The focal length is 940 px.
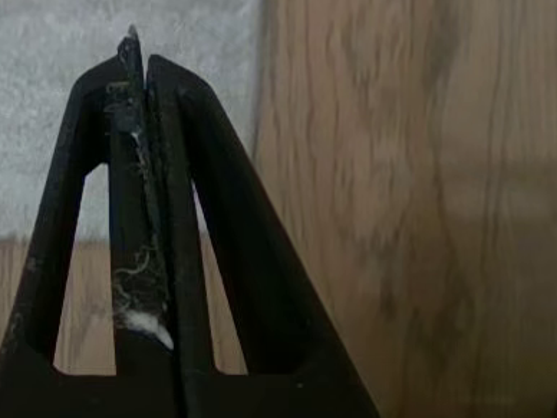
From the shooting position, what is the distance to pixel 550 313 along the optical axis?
0.623 metres

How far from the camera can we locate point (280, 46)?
20.81 inches

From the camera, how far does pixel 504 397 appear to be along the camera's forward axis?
641 millimetres

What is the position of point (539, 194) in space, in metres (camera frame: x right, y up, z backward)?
(0.146, 0.010, -0.592)

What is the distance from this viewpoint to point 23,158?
1.645ft

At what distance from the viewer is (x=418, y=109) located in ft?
1.831

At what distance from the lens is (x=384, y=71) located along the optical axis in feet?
1.791

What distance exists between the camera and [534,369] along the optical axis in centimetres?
63.6

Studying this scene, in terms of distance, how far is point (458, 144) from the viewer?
571 mm

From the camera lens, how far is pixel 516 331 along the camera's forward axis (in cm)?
62.4
